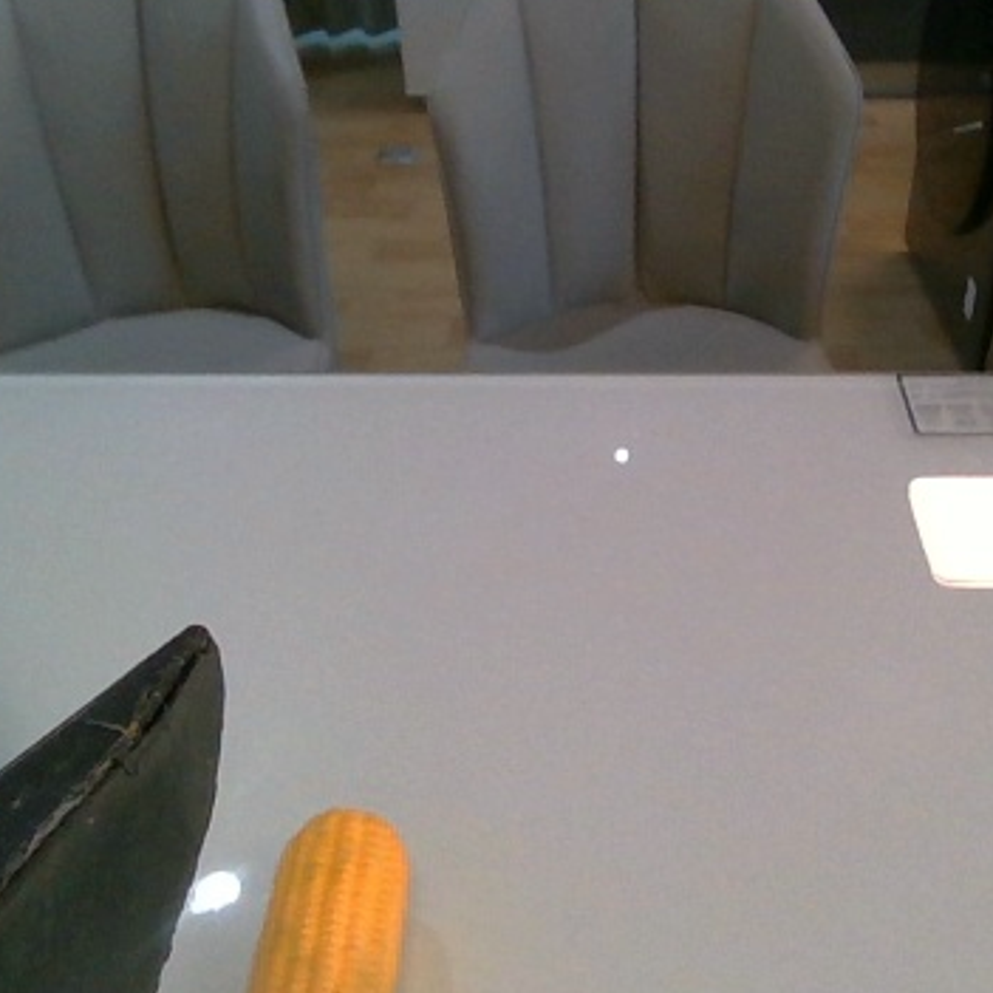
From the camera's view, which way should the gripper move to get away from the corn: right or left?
right
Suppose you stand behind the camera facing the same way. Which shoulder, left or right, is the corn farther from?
right
